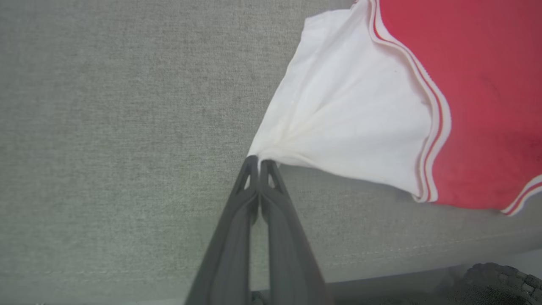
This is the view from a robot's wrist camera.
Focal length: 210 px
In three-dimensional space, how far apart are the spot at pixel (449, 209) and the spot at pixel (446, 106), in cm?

~7.6 cm.

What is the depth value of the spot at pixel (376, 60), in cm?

~15.0 cm.

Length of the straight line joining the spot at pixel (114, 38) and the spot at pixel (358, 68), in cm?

~17.2 cm.

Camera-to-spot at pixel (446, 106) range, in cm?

~14.8 cm.

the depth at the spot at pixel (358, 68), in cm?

~14.7 cm.

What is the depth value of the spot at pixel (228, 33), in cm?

~14.5 cm.

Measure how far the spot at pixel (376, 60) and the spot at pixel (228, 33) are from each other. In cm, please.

~10.9 cm.

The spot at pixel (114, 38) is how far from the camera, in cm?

~13.8 cm.

